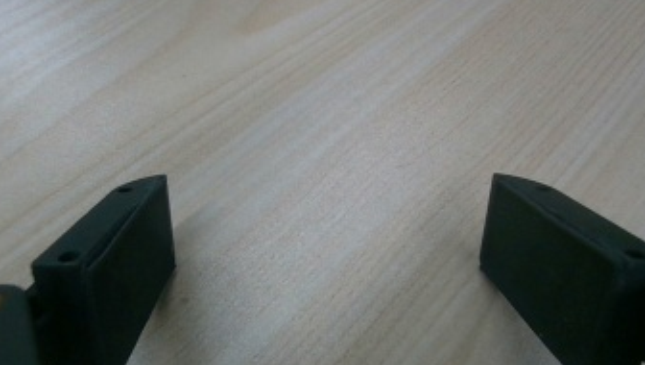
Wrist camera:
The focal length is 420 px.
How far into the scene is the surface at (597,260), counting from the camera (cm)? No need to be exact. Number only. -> 7
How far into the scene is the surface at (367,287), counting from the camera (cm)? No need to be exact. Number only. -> 10
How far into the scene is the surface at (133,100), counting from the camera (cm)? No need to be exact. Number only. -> 13
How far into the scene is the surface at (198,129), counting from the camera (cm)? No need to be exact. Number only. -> 12
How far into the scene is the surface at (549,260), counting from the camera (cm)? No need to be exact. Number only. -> 8
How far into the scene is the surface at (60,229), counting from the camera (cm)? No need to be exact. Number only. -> 10
